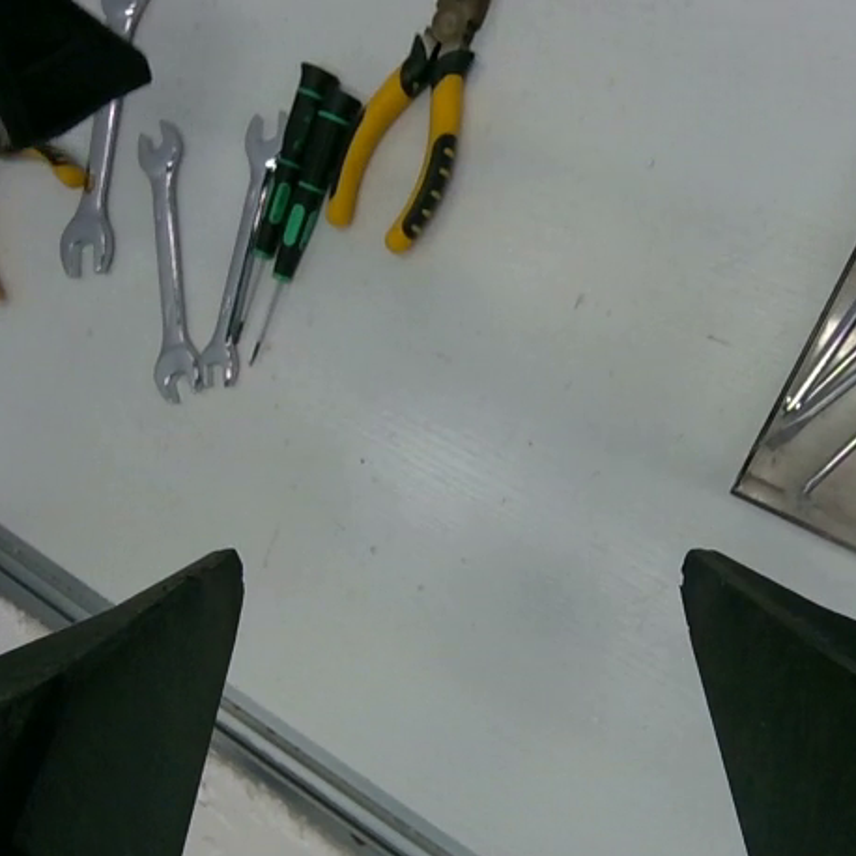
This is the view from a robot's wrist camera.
If the yellow-handled pliers seen at (442, 57) and the silver wrench seen at (88, 228) swapped places, on which side of the yellow-handled pliers seen at (442, 57) would the silver wrench seen at (88, 228) then be in the image, left or right?
Answer:
right
Would the NumPy slice img[:, img.shape[1] // 2:] include the silver wrench seen at (88, 228)?
Answer:
no
Discarding the one that sits higher in the picture, which of the silver wrench seen at (88, 228) or the yellow-handled pliers seen at (442, 57) is kept?
Answer:
the silver wrench
